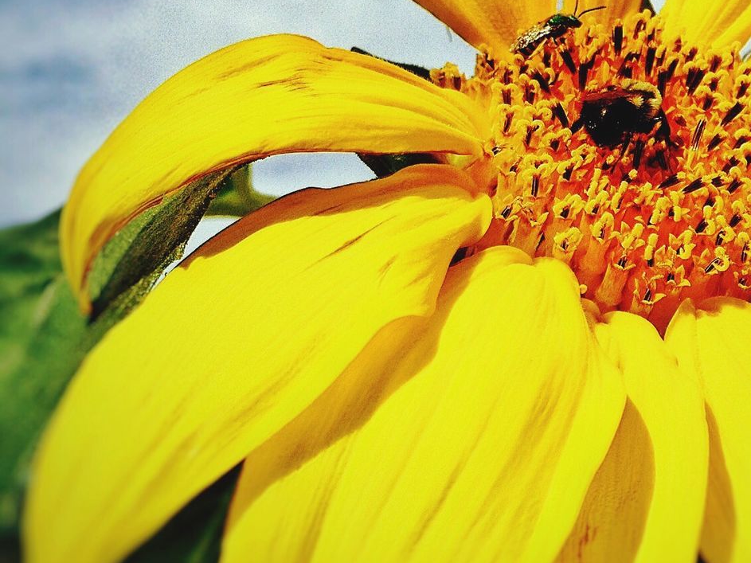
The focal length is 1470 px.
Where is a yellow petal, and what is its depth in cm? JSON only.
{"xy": [231, 361], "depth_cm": 15.9}
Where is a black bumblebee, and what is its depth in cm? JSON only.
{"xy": [622, 114], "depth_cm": 19.8}
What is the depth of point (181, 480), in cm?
15.3
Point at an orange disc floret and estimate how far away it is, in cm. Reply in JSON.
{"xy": [636, 163], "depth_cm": 19.6}
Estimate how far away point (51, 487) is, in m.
0.15
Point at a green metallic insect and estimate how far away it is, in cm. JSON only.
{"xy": [549, 30], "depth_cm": 20.8}
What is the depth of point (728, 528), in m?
0.16
